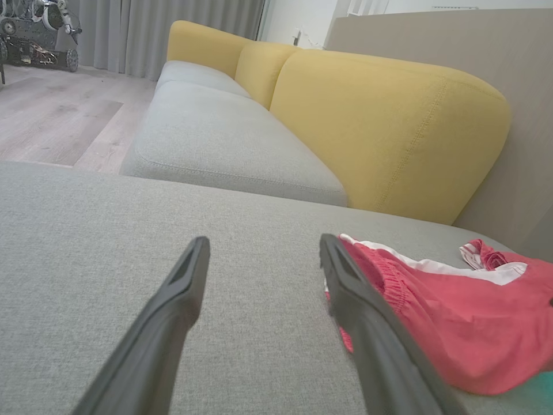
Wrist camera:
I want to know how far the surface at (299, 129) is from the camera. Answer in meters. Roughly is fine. 1.2
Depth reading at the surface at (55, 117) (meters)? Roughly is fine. 1.5
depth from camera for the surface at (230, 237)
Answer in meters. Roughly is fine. 0.3
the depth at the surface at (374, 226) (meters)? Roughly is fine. 0.5
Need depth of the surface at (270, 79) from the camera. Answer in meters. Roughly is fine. 1.7
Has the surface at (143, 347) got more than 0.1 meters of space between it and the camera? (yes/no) No.
